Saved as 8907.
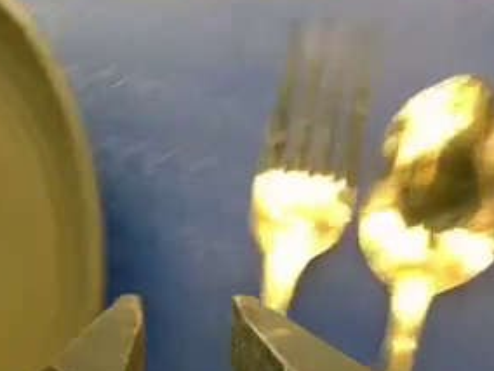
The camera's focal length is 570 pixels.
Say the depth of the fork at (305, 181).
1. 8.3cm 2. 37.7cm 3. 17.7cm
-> 3
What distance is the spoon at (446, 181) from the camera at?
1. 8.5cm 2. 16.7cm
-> 2
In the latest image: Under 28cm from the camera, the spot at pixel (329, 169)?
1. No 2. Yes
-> 2
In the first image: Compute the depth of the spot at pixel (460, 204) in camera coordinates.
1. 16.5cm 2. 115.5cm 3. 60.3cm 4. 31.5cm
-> 1
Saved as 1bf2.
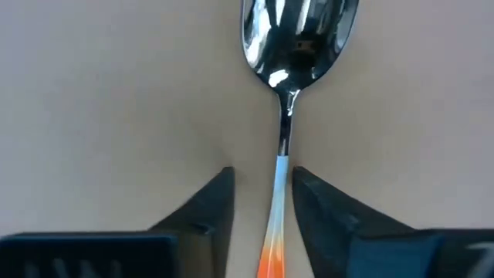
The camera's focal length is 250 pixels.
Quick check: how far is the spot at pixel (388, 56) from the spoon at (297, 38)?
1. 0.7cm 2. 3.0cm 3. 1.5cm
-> 2
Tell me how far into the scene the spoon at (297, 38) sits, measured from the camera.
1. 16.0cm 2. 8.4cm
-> 2
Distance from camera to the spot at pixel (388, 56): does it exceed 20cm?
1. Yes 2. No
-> 2
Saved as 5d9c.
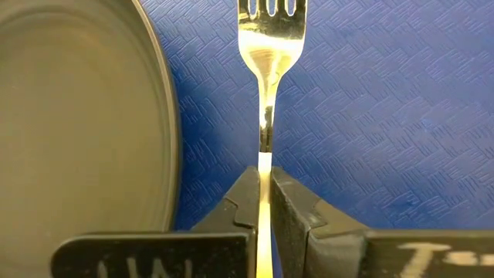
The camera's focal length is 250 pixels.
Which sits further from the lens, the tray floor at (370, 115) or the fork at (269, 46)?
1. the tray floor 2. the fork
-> 1
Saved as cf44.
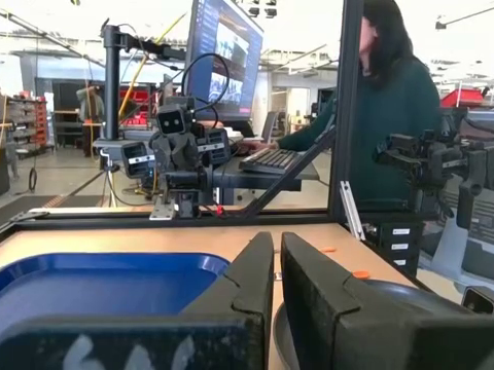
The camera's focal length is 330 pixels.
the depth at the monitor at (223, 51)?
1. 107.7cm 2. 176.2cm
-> 1
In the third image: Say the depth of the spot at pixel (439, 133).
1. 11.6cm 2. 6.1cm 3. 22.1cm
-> 1
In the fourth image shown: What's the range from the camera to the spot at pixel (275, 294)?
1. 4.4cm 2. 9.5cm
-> 2
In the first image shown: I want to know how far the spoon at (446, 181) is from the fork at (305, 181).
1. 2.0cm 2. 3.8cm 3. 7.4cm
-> 2
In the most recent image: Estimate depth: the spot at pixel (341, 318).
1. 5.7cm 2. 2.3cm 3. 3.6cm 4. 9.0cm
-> 1
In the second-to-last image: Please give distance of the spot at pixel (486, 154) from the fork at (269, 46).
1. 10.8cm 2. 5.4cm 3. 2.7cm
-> 1
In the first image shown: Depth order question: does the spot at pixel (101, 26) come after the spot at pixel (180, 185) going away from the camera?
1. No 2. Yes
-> 2
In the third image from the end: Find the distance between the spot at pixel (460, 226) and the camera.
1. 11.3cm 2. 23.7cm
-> 1
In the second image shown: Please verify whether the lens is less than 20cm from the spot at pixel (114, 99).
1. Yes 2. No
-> 1
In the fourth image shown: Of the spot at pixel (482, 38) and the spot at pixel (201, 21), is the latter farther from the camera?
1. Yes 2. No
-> 2
